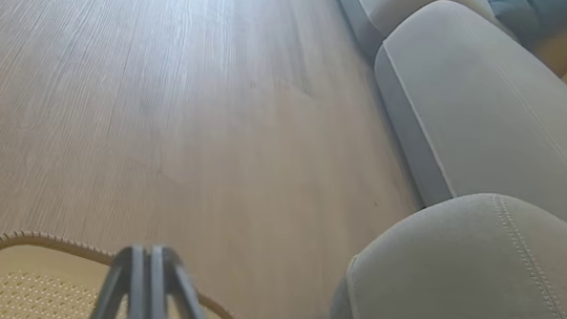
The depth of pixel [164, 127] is 93 centimeters.
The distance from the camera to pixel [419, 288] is 67 centimeters.
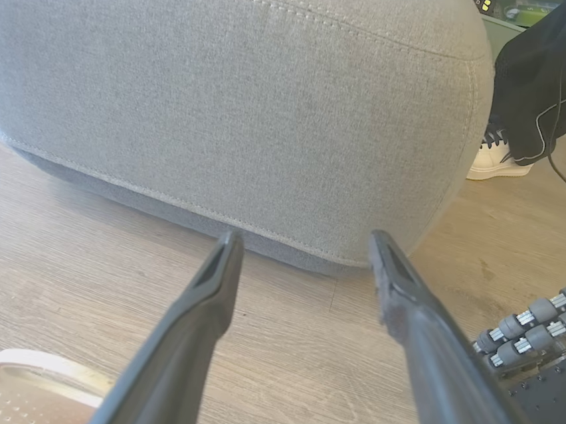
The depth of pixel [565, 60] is 52 centimeters.
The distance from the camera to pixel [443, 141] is 25 centimeters.
